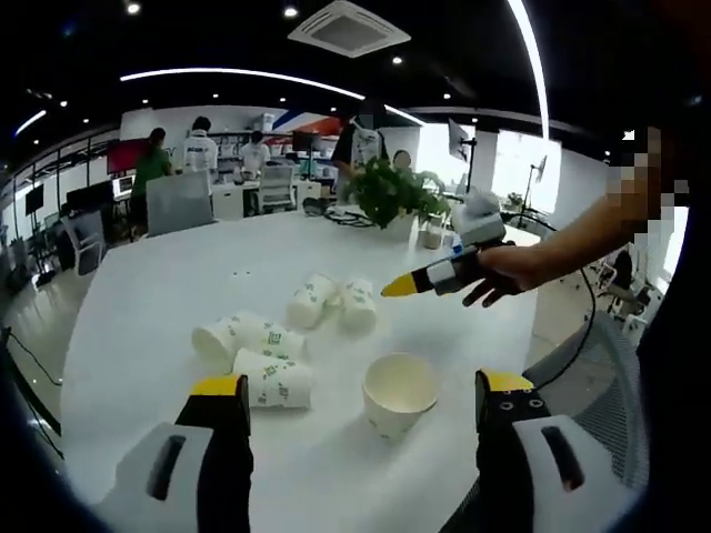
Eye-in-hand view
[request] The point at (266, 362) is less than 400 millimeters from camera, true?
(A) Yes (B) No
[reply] A
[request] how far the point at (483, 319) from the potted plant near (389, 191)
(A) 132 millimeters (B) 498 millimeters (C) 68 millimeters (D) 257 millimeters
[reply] B
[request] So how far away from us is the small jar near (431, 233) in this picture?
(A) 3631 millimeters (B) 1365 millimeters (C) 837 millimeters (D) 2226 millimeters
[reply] C
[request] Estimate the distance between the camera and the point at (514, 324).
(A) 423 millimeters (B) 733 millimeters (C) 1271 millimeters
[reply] A
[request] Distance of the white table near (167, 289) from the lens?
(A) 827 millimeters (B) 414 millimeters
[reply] B
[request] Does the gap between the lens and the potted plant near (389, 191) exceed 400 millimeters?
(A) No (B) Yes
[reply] B
